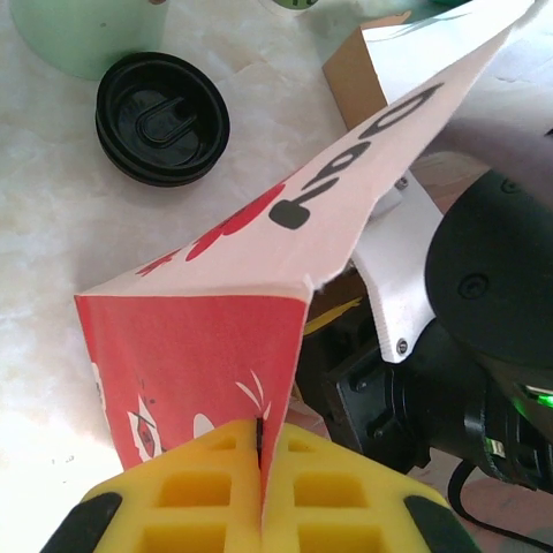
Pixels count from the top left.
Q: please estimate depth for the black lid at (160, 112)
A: Its depth is about 12.6 inches.
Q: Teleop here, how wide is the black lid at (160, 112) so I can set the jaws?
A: Somewhere near 3.4 inches.
